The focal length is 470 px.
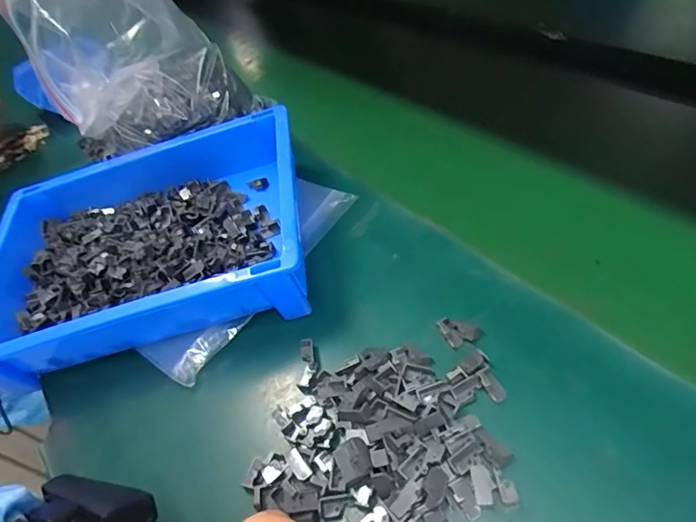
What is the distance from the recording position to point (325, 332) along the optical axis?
37.2 centimetres

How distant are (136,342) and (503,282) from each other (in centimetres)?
30.9

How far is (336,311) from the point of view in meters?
0.384

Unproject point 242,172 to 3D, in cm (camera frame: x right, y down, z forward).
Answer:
(-11.2, -9.4, 49.9)

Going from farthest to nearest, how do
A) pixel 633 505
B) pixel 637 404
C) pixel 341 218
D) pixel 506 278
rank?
pixel 341 218
pixel 506 278
pixel 637 404
pixel 633 505

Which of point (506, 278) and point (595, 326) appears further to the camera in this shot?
point (506, 278)

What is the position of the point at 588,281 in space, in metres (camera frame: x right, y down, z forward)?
(0.182, 0.016, 0.355)

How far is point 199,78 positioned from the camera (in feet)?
1.525

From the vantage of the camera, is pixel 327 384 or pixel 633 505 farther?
pixel 327 384

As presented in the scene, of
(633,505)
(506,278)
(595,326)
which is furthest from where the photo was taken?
(506,278)

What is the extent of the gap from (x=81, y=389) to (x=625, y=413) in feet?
1.345

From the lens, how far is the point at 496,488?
0.269 m

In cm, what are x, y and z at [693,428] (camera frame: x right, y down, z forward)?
(19.8, 9.6, 26.8)

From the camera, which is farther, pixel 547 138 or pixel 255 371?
pixel 547 138

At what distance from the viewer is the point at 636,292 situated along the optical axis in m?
0.342

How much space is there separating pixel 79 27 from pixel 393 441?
1.630ft

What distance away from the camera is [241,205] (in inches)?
18.03

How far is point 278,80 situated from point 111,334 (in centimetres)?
47.3

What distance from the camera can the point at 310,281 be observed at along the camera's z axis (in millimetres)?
407

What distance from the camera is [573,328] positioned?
0.327m

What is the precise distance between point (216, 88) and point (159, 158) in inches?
3.63

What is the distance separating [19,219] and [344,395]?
0.399m

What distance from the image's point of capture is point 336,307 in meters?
0.387
